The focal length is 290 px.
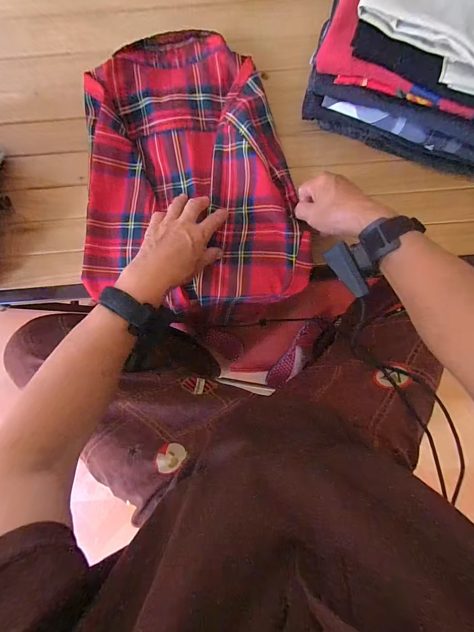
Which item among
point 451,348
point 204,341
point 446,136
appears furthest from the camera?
point 204,341

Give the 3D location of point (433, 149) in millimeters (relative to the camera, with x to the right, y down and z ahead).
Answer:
(267, -226, 390)

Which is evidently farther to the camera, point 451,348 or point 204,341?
point 204,341

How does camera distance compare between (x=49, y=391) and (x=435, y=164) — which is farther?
(x=435, y=164)

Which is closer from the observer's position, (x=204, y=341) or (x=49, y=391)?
(x=49, y=391)

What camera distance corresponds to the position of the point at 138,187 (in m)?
0.42

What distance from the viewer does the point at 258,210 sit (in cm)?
39.7

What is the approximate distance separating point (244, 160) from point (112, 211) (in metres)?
0.20

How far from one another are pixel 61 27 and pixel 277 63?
0.33 m

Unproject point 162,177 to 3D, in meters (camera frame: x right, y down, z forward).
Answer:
(-0.110, -0.203, 0.421)

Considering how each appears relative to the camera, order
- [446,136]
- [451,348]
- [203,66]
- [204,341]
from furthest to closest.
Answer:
[204,341]
[203,66]
[446,136]
[451,348]

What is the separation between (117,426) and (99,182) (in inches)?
13.44

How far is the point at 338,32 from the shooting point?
0.33 meters

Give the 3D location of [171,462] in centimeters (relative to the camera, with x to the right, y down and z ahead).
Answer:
(-8.6, 19.4, 38.0)

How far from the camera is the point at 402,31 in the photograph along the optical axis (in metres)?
0.30

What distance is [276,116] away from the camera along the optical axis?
442mm

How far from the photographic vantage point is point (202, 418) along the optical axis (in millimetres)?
411

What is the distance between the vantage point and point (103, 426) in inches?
15.60

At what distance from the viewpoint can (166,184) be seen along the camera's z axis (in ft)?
1.39

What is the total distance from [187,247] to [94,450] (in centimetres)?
30.0

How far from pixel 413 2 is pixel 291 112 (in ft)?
0.58

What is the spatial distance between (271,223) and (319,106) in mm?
164

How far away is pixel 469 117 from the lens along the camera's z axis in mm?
344
